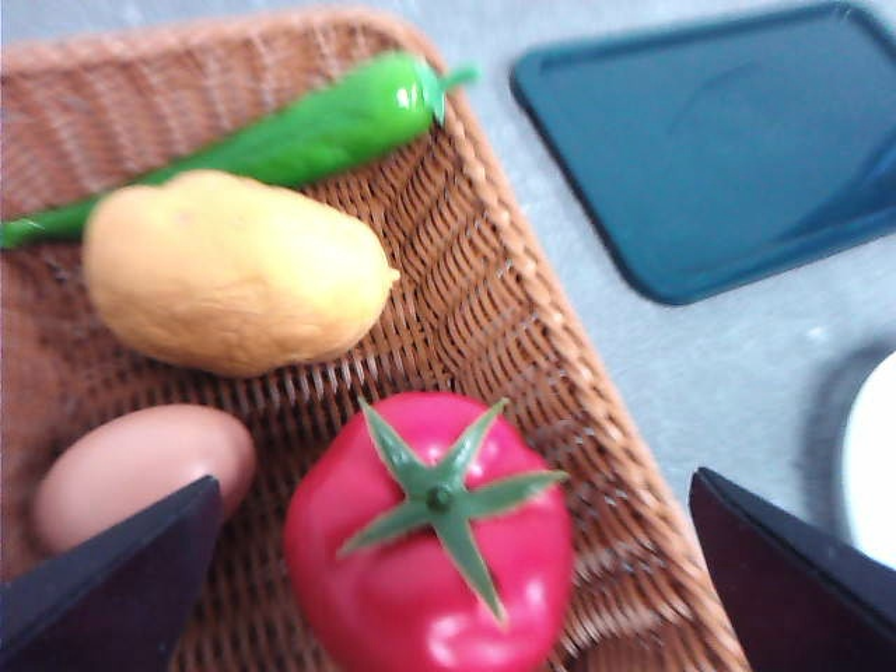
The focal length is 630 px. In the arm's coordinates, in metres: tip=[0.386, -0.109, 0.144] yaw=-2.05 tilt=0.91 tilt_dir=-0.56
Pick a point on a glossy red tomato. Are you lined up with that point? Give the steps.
Glossy red tomato: pixel (430, 548)
Going straight down, the gripper lands at: (447, 533)
Error right in the picture ≈ -0.004 m
Error up in the picture ≈ -0.003 m
Picture right, in the arm's axes = (cos(yaw), sin(yaw)) = (cos(-2.05), sin(-2.05)) = (-0.461, -0.887)
Picture up, in the arm's axes = (-sin(yaw), cos(yaw)) = (0.887, -0.461)
Move = error right * picture right + error up * picture up = -0.004 * (-0.461, -0.887) + (-0.003) * (0.887, -0.461) = (-0.001, 0.005) m
Goal = tip + move = (0.386, -0.109) + (-0.001, 0.005) = (0.385, -0.104) m
Length of the move = sqrt((-0.001)^2 + 0.005^2) = 0.005 m
Lined up (within 0.02 m)? 0.005 < 0.02, so yes
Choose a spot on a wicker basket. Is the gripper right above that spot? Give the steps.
Wicker basket: pixel (504, 307)
Going straight down, the gripper lands at: (447, 533)
Error right in the picture ≈ 0.021 m
Error up in the picture ≈ 0.084 m
Picture right, in the arm's axes = (cos(yaw), sin(yaw)) = (cos(-2.05), sin(-2.05)) = (-0.461, -0.887)
Picture up, in the arm's axes = (-sin(yaw), cos(yaw)) = (0.887, -0.461)
Move = error right * picture right + error up * picture up = 0.021 * (-0.461, -0.887) + 0.084 * (0.887, -0.461) = (0.065, -0.057) m
Goal = tip + move = (0.386, -0.109) + (0.065, -0.057) = (0.451, -0.166) m
Length of the move = sqrt(0.065^2 + (-0.057)^2) = 0.086 m
Lined up (within 0.02 m)? 0.086 >= 0.02, so no
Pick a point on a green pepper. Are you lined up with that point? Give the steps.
Green pepper: pixel (282, 142)
Going straight down, the gripper lands at: (447, 533)
Error right in the picture ≈ -0.061 m
Error up in the picture ≈ 0.146 m
Picture right, in the arm's axes = (cos(yaw), sin(yaw)) = (cos(-2.05), sin(-2.05)) = (-0.461, -0.887)
Picture up, in the arm's axes = (-sin(yaw), cos(yaw)) = (0.887, -0.461)
Move = error right * picture right + error up * picture up = -0.061 * (-0.461, -0.887) + 0.146 * (0.887, -0.461) = (0.158, -0.013) m
Goal = tip + move = (0.386, -0.109) + (0.158, -0.013) = (0.544, -0.122) m
Length of the move = sqrt(0.158^2 + (-0.013)^2) = 0.159 m
Lined up (within 0.02 m)? 0.159 >= 0.02, so no
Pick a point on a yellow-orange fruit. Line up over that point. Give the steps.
Yellow-orange fruit: pixel (230, 273)
Going straight down, the gripper lands at: (447, 533)
Error right in the picture ≈ -0.065 m
Error up in the picture ≈ 0.075 m
Picture right, in the arm's axes = (cos(yaw), sin(yaw)) = (cos(-2.05), sin(-2.05)) = (-0.461, -0.887)
Picture up, in the arm's axes = (-sin(yaw), cos(yaw)) = (0.887, -0.461)
Move = error right * picture right + error up * picture up = -0.065 * (-0.461, -0.887) + 0.075 * (0.887, -0.461) = (0.096, 0.023) m
Goal = tip + move = (0.386, -0.109) + (0.096, 0.023) = (0.482, -0.086) m
Length of the move = sqrt(0.096^2 + 0.023^2) = 0.099 m
Lined up already (within 0.02 m)? 0.099 >= 0.02, so no
